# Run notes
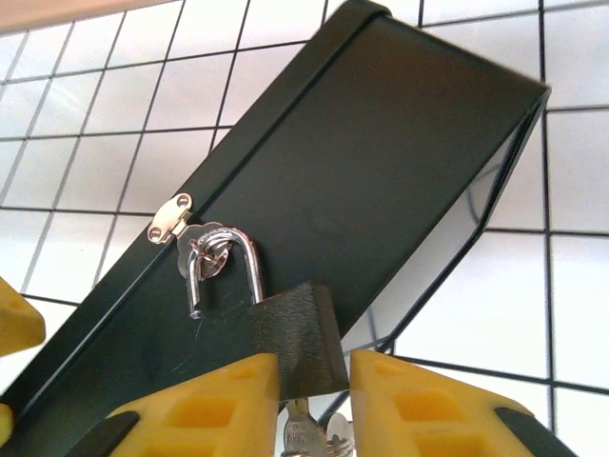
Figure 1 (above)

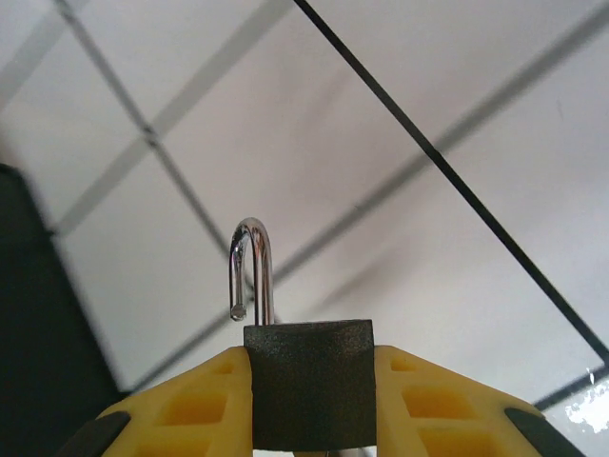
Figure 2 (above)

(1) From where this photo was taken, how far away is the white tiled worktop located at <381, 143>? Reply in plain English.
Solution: About 15.9 centimetres.
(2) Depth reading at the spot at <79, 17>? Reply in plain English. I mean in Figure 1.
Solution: Its depth is about 55.5 centimetres.
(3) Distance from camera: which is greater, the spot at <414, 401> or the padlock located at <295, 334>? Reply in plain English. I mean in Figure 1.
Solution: The padlock located at <295, 334> is deeper.
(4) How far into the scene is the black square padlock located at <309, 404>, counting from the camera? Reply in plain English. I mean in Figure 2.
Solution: 8.1 centimetres.
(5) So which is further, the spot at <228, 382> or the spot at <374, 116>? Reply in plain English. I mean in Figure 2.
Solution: It's the spot at <374, 116>.
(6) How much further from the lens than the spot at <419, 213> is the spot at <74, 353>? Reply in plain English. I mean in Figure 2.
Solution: The spot at <74, 353> is 4.5 centimetres farther back.
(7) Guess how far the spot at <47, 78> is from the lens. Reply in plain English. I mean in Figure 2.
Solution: Somewhere near 22.1 centimetres.
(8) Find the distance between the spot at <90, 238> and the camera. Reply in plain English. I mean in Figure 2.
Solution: Approximately 21.0 centimetres.
